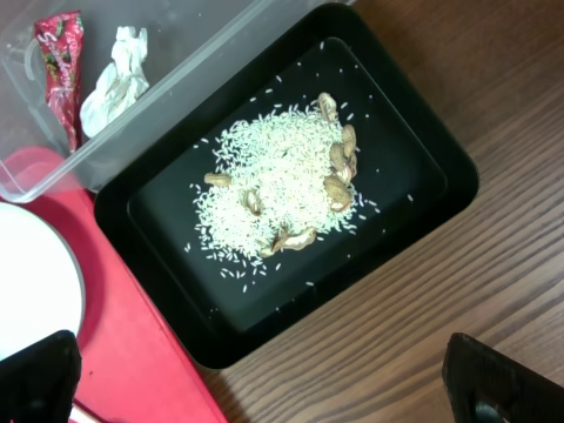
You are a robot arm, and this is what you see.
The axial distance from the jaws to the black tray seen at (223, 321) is 20.7 cm.
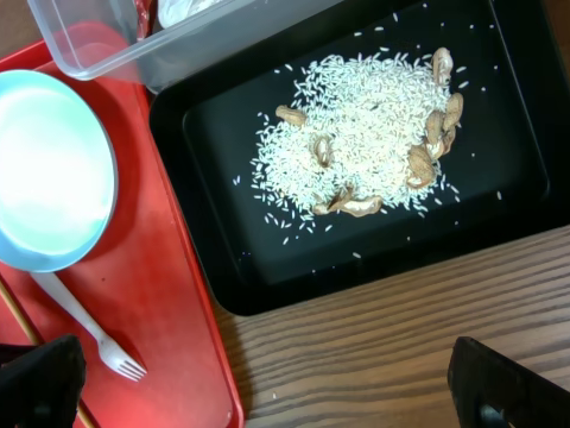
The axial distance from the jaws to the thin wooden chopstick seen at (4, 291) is 25.1 cm.
